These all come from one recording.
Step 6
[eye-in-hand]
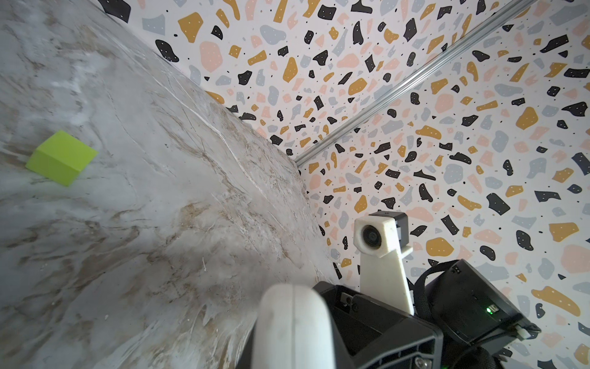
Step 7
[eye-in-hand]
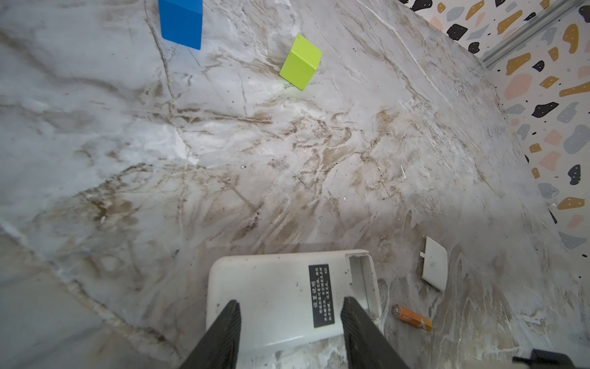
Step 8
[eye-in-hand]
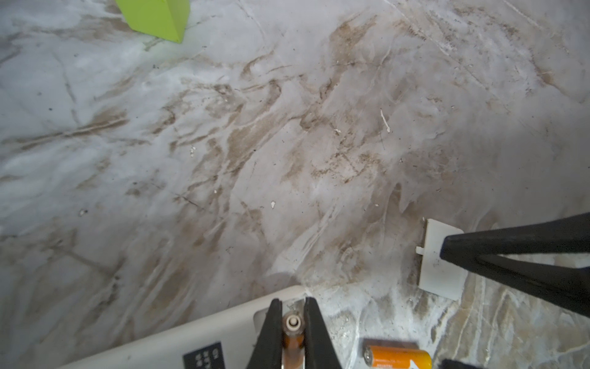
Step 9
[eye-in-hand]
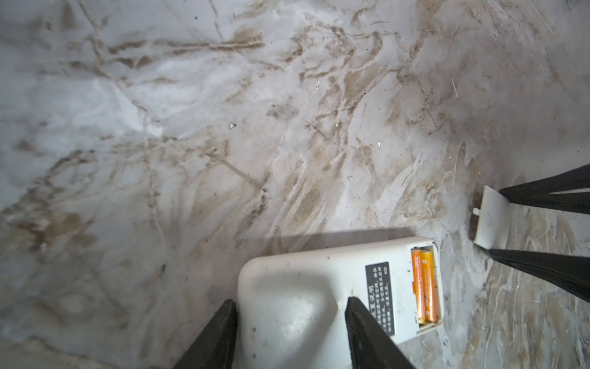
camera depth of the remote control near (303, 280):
10 cm.
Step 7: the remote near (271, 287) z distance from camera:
13 cm.
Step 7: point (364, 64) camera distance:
30 cm.
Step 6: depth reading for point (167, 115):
36 cm.
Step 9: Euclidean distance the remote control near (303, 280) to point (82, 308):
9 cm.
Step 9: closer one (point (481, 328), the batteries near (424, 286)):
The batteries near (424, 286).
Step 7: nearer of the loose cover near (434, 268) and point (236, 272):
Point (236, 272).
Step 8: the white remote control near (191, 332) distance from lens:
10 cm.
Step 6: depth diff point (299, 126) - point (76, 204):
56 cm.
